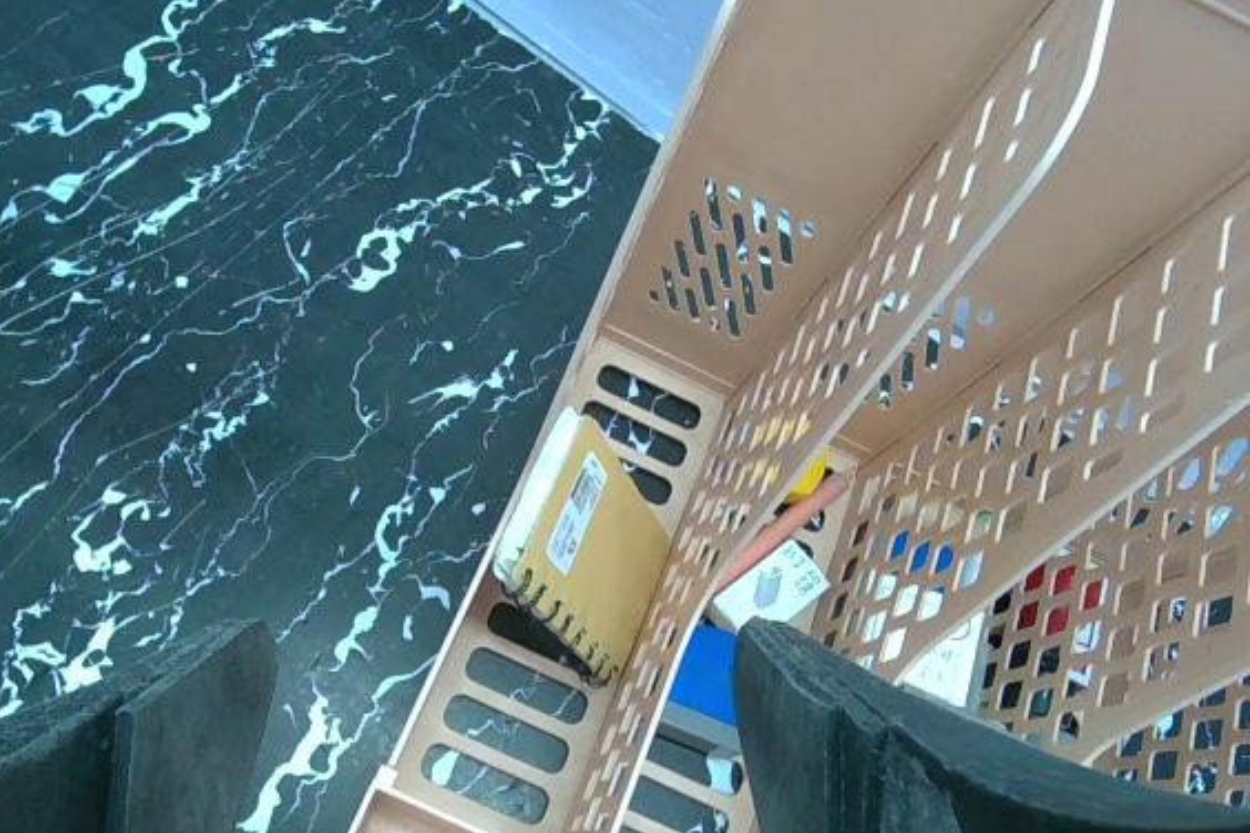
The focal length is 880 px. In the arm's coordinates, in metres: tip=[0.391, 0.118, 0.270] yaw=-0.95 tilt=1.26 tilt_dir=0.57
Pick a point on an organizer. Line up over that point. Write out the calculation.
Organizer: at (931, 251)
Going straight down, the gripper lands at: (421, 782)
Error right in the image ~ 0.126 m
Error up in the image ~ 0.125 m
Image right, in the arm's axes = (cos(yaw), sin(yaw)) = (cos(-0.95), sin(-0.95)) = (0.582, -0.813)
Image up, in the arm's axes = (-sin(yaw), cos(yaw)) = (0.813, 0.582)
Move = error right * image right + error up * image up = 0.126 * (0.582, -0.813) + 0.125 * (0.813, 0.582) = (0.175, -0.030) m
Target = tip + move = (0.391, 0.118) + (0.175, -0.030) = (0.566, 0.088) m
Length of the move = sqrt(0.175**2 + (-0.030)**2) = 0.178 m
Already lined up (within 0.02 m)? 0.178 >= 0.02, so no
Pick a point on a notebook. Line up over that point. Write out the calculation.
Notebook: at (581, 546)
Going straight down, the gripper lands at: (421, 782)
Error right in the image ~ 0.058 m
Error up in the image ~ 0.089 m
Image right, in the arm's axes = (cos(yaw), sin(yaw)) = (cos(-0.95), sin(-0.95)) = (0.582, -0.813)
Image up, in the arm's axes = (-sin(yaw), cos(yaw)) = (0.813, 0.582)
Move = error right * image right + error up * image up = 0.058 * (0.582, -0.813) + 0.089 * (0.813, 0.582) = (0.106, 0.005) m
Target = tip + move = (0.391, 0.118) + (0.106, 0.005) = (0.497, 0.123) m
Length of the move = sqrt(0.106**2 + 0.005**2) = 0.106 m
Already lined up (within 0.02 m)? 0.106 >= 0.02, so no
